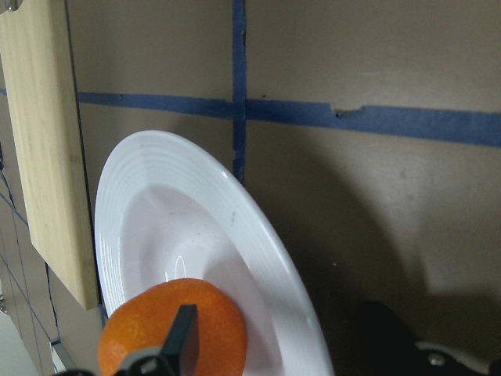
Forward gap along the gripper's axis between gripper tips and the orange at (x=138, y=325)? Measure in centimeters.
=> 1.0 cm
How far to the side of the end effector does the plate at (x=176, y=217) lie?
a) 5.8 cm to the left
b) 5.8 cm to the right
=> a
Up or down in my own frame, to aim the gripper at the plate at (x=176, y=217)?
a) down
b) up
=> b
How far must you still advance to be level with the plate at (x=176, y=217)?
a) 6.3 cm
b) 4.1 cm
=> a
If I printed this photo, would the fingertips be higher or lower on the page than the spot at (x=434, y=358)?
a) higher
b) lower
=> a
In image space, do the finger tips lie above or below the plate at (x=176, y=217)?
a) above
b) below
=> b
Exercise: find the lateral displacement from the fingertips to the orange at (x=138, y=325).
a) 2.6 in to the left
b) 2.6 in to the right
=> a
